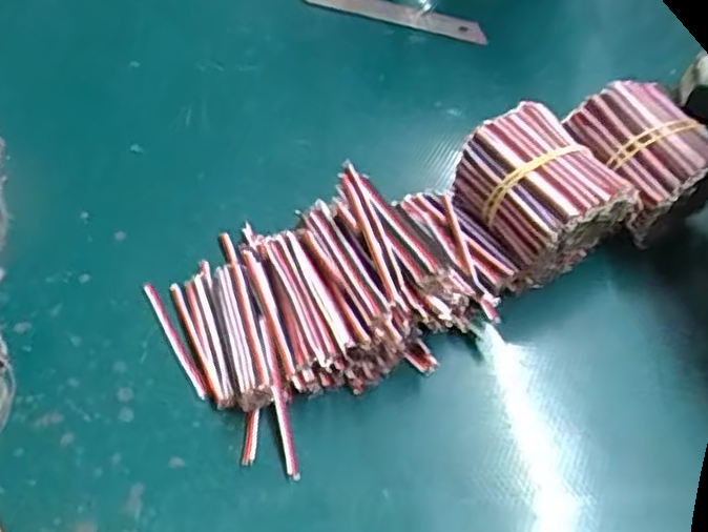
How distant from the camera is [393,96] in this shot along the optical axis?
0.325 m

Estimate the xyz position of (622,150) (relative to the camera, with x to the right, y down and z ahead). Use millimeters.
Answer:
(92, -39, 254)

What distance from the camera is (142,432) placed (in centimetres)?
21.2

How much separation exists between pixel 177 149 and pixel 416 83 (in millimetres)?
108

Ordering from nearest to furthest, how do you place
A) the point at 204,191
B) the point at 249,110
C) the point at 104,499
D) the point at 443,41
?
the point at 104,499
the point at 204,191
the point at 249,110
the point at 443,41

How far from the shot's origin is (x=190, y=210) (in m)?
0.276

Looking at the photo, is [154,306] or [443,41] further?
[443,41]

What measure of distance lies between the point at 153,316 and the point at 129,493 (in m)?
0.058

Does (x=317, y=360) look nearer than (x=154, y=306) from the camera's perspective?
Yes

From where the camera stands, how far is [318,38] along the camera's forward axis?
0.356 meters

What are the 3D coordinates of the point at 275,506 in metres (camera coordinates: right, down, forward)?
(-0.021, 0.065, 0.201)

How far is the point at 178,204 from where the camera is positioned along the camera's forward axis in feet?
0.912

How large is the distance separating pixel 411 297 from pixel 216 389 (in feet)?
0.209

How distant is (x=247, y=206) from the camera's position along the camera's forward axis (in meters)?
0.274

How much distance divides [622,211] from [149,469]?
0.551ft

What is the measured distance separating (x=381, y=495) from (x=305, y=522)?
22 millimetres

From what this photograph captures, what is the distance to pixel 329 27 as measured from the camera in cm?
36.0

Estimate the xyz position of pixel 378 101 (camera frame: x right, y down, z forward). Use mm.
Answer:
(11, -71, 321)

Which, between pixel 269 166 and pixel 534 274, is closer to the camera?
pixel 534 274

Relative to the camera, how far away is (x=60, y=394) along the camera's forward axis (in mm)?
219

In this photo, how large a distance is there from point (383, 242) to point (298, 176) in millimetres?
70

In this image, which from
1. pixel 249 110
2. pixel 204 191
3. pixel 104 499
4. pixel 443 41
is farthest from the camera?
pixel 443 41

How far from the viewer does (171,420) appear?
21.5 cm
